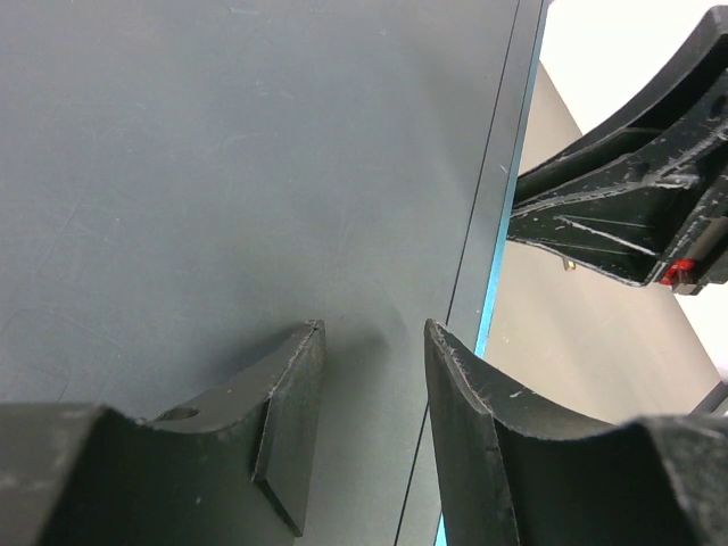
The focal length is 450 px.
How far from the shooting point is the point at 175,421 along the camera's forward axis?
0.07 metres

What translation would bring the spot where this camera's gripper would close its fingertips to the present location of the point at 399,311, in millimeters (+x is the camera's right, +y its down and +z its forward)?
(11, -5, 21)

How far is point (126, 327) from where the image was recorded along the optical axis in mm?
131

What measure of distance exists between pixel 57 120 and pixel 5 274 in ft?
0.16

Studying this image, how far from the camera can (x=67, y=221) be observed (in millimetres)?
130

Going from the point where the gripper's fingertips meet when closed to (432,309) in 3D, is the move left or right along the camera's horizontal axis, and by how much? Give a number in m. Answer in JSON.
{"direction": "right", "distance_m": 0.024}

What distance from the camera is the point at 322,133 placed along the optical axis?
17.4 cm

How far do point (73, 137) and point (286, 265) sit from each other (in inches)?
3.01

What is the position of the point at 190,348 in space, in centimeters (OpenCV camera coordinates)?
(-5.5, 2.3, 13.7)

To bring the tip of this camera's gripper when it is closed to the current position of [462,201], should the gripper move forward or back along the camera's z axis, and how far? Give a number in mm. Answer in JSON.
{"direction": "forward", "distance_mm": 46}

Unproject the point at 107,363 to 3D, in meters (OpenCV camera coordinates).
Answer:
(-0.075, 0.026, 0.127)

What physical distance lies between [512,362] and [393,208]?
0.43 m

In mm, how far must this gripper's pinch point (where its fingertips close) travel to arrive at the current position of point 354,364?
17

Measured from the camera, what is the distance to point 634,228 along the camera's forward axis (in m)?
0.20

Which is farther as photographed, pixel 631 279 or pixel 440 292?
pixel 631 279

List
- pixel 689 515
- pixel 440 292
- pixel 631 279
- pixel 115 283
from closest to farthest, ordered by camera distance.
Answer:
pixel 689 515, pixel 115 283, pixel 440 292, pixel 631 279

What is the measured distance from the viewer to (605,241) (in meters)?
0.21

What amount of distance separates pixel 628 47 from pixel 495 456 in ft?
2.69

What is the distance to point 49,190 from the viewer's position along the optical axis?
0.427ft

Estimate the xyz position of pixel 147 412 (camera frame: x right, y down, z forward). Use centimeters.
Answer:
(-6.5, 4.0, 12.8)

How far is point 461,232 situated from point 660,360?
63.1 centimetres

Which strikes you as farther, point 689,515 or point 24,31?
point 24,31

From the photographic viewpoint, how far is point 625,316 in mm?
655

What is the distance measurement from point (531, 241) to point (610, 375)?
1.601 ft

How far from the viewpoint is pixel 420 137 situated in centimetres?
19.4

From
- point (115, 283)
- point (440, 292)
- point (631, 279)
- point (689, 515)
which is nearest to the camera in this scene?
point (689, 515)

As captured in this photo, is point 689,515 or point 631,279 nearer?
point 689,515
